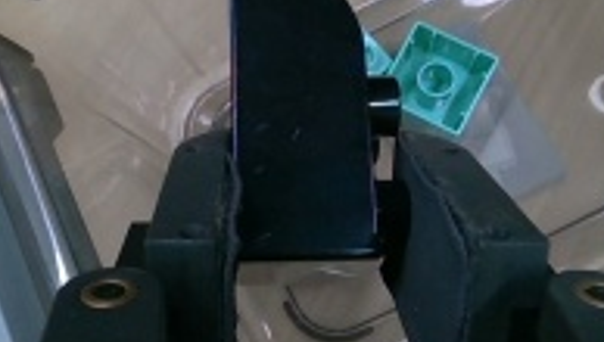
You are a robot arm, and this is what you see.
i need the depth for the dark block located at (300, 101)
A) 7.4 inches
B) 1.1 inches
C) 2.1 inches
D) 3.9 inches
D

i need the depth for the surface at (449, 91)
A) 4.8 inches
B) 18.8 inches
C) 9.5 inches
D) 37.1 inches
C

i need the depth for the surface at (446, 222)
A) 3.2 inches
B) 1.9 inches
A

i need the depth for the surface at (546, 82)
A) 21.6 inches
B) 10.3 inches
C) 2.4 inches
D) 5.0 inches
B

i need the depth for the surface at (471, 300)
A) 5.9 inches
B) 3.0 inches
B

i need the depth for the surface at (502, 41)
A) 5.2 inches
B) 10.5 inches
B

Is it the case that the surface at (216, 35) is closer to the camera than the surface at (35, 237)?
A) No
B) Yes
A

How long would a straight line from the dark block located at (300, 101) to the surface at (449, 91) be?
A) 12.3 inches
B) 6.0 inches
B

